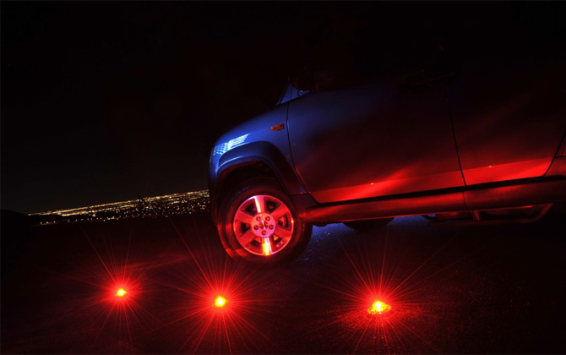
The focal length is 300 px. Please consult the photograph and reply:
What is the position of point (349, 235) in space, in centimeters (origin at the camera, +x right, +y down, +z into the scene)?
(88, 77, 392)

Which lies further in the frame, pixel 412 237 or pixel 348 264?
pixel 412 237

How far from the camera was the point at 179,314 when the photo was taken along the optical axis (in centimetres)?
221

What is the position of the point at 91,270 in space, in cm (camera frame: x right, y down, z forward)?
(-287, 139, 445)

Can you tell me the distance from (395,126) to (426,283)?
114 centimetres

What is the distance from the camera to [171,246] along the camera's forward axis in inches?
208

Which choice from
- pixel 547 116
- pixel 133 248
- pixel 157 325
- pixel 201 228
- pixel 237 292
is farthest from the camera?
pixel 201 228

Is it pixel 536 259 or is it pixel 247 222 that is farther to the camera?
pixel 247 222

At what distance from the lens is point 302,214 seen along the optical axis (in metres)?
2.65

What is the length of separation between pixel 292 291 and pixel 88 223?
327 inches

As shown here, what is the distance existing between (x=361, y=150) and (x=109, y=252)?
522 centimetres

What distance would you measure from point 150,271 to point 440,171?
11.1ft

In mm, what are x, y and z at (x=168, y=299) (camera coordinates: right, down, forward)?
(-993, 1059, 2570)

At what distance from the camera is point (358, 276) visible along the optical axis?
2.45 meters

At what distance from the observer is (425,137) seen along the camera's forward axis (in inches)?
81.4

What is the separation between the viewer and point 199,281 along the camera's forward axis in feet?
9.76

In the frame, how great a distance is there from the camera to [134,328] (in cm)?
213

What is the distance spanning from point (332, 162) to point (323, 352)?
4.61ft

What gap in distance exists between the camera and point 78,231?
24.8 ft

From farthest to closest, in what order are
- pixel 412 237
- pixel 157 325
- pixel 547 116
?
pixel 412 237, pixel 157 325, pixel 547 116

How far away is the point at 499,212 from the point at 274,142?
1922mm

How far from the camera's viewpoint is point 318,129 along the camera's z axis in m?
2.46

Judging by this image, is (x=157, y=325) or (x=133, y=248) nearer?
(x=157, y=325)
